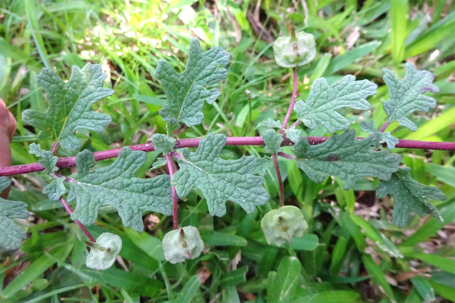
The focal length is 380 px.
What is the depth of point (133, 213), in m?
0.10
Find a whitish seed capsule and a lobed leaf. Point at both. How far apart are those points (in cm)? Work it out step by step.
Whitish seed capsule: pixel (283, 225), depth ≈ 10.1 cm
Lobed leaf: pixel (345, 159), depth ≈ 10.5 cm
Gap across the image ≈ 2.4 cm
Depth gap = 10.5 - 10.1 = 0.4 cm
Total distance = sqrt(gap across the image^2 + depth gap^2) = sqrt(2.4^2 + 0.4^2) = 2.4 cm
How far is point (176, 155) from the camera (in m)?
0.11
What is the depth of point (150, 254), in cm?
13.3
